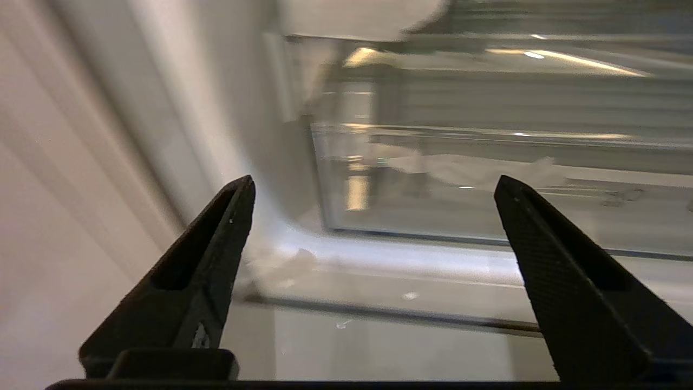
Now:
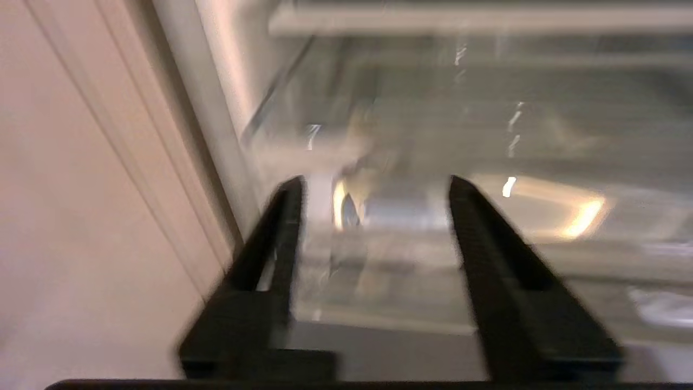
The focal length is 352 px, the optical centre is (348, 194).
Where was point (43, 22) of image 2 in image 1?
out of view
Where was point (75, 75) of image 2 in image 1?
out of view
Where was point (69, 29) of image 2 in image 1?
out of view
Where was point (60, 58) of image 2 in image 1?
out of view
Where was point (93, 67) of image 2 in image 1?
out of view
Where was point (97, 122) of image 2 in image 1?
out of view
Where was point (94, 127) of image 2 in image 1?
out of view
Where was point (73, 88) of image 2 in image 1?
out of view
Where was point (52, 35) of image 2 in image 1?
out of view
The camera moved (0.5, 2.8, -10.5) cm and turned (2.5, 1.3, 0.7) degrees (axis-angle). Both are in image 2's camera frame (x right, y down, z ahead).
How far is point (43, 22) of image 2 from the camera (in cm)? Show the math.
Match in image 1: out of view, so can't triangulate
Depth by eye ≈ 23.8 cm
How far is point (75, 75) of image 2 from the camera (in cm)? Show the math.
Match in image 1: out of view, so can't triangulate
Depth by eye ≈ 26.3 cm
